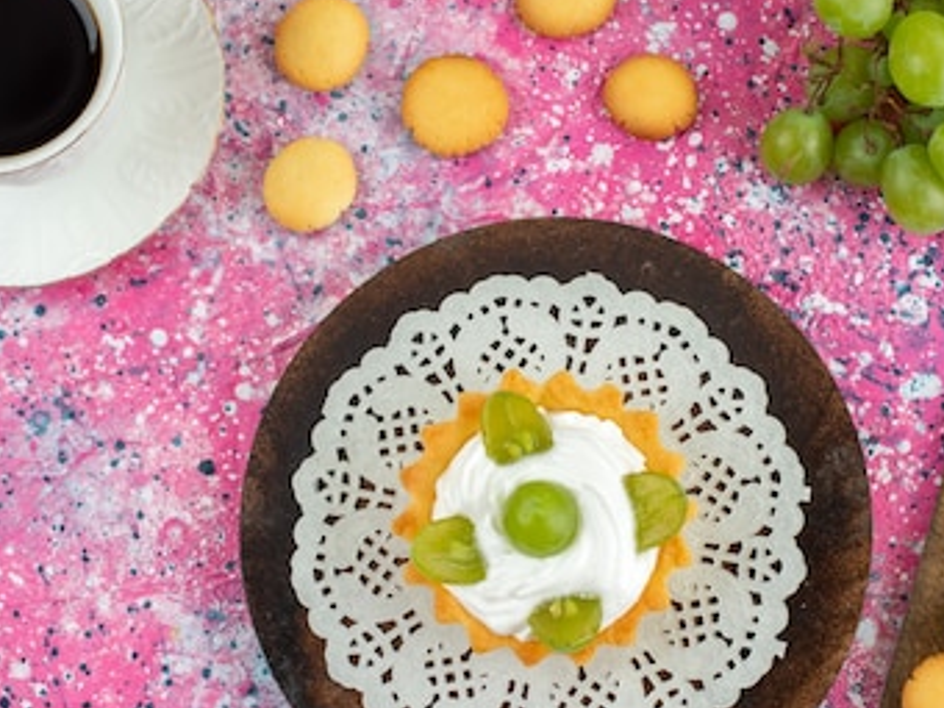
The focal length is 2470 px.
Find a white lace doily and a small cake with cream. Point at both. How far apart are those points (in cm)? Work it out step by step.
White lace doily: pixel (548, 692), depth ~ 82.1 cm
Small cake with cream: pixel (545, 517), depth ~ 76.5 cm
Offset across the image ~ 6.2 cm
Depth offset = 82.1 - 76.5 = 5.6 cm
Total distance = sqrt(offset across the image**2 + depth offset**2) = sqrt(6.2**2 + 5.6**2) = 8.4 cm
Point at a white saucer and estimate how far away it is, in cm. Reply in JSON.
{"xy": [65, 187], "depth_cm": 82.5}
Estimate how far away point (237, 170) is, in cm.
87.6
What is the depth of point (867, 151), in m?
0.841
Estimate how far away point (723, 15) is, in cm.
88.3
